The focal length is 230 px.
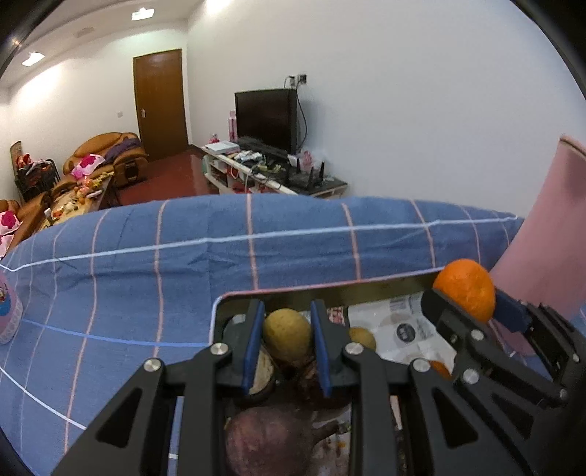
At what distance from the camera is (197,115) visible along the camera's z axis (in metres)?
2.92

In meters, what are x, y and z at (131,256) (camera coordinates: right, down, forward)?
(-0.150, 0.006, 0.179)

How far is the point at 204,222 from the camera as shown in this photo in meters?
0.19

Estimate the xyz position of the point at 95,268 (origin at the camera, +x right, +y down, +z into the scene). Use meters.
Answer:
(-0.203, 0.019, 0.173)

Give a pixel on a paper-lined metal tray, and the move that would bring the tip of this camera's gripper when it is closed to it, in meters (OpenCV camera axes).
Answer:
(279,295), offset (-0.005, -0.004, 0.020)

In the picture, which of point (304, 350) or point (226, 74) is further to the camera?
point (226, 74)

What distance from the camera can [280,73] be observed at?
4.216 ft

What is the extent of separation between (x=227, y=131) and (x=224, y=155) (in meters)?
0.83

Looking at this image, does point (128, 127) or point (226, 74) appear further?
point (128, 127)

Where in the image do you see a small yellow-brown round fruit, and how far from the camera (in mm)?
(288,339), 97 mm

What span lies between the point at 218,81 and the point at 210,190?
139.5 centimetres

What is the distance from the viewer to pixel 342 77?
94.6cm

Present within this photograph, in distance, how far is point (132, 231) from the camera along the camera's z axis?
0.609 feet

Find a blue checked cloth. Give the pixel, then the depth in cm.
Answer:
(183, 264), 18.0 cm

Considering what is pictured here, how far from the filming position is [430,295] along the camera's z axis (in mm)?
107

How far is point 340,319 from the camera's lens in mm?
173

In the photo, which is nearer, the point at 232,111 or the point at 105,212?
the point at 105,212

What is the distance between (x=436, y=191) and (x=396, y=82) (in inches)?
21.94

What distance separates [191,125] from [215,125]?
1274 mm

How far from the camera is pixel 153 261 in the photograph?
0.589 feet
